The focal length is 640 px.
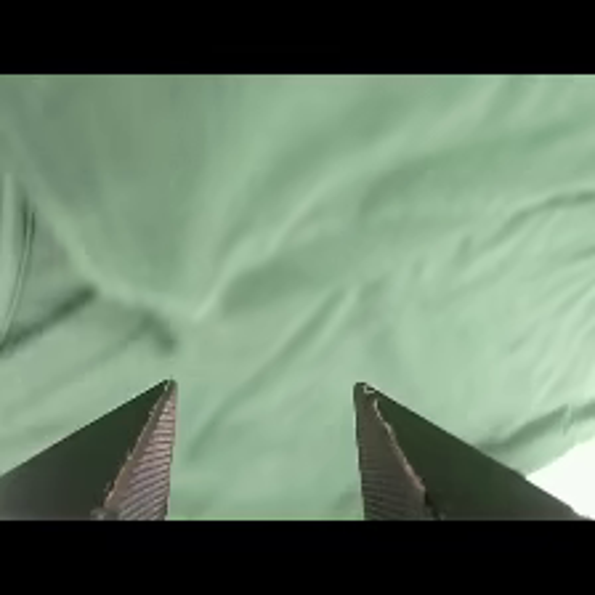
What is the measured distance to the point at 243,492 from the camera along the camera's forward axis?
0.957 feet

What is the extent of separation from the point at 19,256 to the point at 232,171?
0.07m

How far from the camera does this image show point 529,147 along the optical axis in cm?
27.4

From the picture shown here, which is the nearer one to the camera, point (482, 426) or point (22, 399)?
point (22, 399)

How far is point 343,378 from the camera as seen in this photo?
0.29 meters

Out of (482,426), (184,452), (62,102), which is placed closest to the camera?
(62,102)

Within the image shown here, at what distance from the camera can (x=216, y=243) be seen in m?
0.22

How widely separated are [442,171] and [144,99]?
12.6 centimetres

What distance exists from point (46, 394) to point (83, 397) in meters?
0.01

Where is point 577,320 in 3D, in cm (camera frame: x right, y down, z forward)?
(17.0, 0.7, 36.2)

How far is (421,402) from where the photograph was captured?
0.33 meters

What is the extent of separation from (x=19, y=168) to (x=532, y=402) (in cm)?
31.9

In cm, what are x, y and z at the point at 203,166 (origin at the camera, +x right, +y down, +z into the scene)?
(-2.4, -4.5, 20.4)

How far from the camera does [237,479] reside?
28.5cm

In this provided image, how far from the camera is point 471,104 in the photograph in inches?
9.72

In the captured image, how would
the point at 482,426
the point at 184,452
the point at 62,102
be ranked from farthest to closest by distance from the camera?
1. the point at 482,426
2. the point at 184,452
3. the point at 62,102

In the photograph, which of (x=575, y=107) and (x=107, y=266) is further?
(x=575, y=107)

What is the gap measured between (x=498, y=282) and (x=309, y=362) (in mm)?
107

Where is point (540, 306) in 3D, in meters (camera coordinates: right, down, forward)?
(0.139, -0.001, 0.337)

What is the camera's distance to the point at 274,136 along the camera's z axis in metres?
0.21

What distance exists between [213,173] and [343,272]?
7.4 centimetres

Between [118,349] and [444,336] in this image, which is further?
[444,336]

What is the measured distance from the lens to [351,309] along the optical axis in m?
0.27
